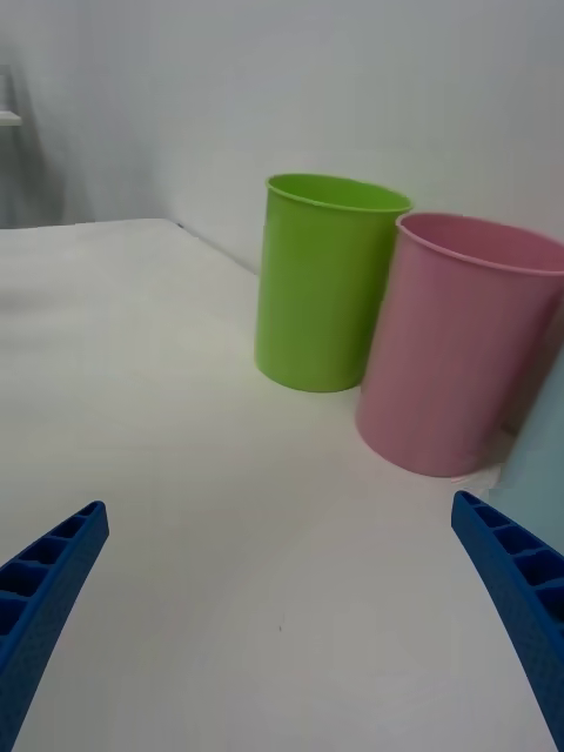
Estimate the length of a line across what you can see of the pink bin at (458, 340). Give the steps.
Physical span ~ 26.5 cm
Opposite edges: (436, 476), (494, 223)
Apparent span = sqrt((494 - 436)**2 + (476 - 223)**2) = 260 px
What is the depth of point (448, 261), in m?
0.356
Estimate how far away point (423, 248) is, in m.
0.371
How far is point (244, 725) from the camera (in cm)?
26.8
